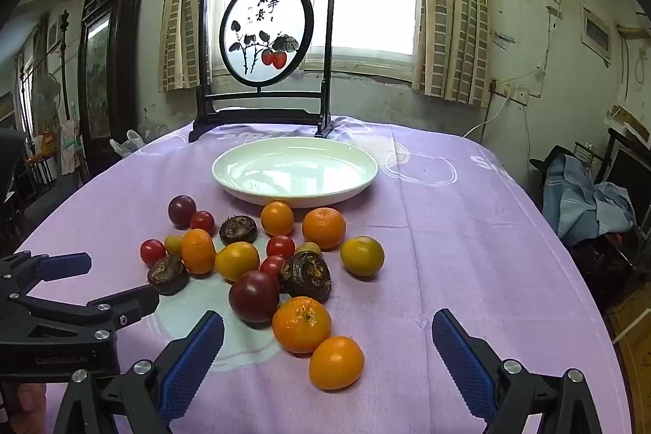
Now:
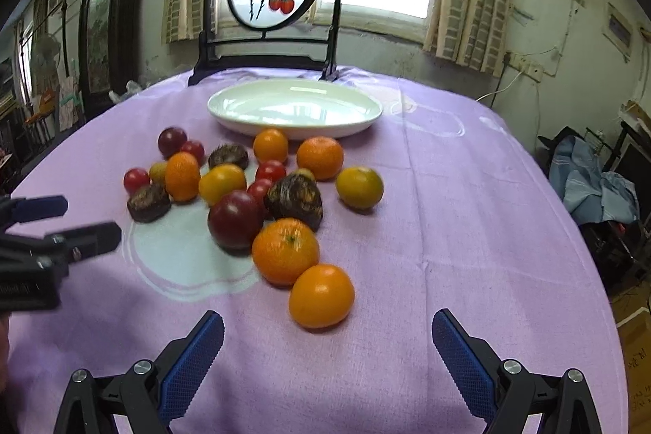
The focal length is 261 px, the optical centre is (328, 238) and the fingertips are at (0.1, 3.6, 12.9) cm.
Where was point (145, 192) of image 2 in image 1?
[164, 265]
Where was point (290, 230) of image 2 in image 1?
[305, 308]
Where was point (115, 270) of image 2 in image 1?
[144, 341]
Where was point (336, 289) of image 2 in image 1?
[348, 357]
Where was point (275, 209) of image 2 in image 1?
[289, 286]
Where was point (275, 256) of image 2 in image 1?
[294, 333]
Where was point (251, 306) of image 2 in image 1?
[275, 373]
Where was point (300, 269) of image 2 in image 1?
[317, 342]
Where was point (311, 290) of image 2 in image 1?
[327, 359]
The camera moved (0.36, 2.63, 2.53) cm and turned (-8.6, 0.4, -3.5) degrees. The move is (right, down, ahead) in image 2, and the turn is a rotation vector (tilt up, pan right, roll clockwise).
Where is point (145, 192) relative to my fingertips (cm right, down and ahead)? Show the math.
Same point in image 1: (164, 265)
Lens distortion: too large to triangulate
Depth by eye ≈ 19.0 cm
Right of the camera ≈ -16.5 cm
Down from the camera ≈ -4.2 cm
From the fingertips = (right, down, depth) - fingertips = (-16.5, -4.2, 19.0) - (0.1, 3.6, 12.9) = (-16.6, -7.8, 6.1) cm
Would closing now pinch that exact spot? no
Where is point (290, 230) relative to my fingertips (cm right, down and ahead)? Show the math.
Same point in image 1: (305, 308)
Lens distortion: small
Without the rotation = (305, 308) rotated by (8.6, -0.4, 3.5) degrees = (301, 266)
Parallax in y = 266 - 230 = 36 px
Pixels from centre = 266 - 238 = 28 px
Depth = (focal length · move down - pixels from centre · move ahead) / parallax = (261 · 2.63 - 28 · 2.53) / 36 = (686.43 - 70.84) / 36 = 615.59 / 36 = 17.1 cm
Right of the camera = (x - centre x) · depth / focal length = (290 - 328) · 17.1 / 261 = -2.5 cm
Down from the camera = (y - centre y) · depth / focal length = (230 - 238) · 17.1 / 261 = -0.5 cm
From the fingertips = (right, down, depth) - fingertips = (-2.5, -0.5, 17.1) - (0.1, 3.6, 12.9) = (-2.6, -4.1, 4.2) cm
Would closing now pinch that exact spot? no
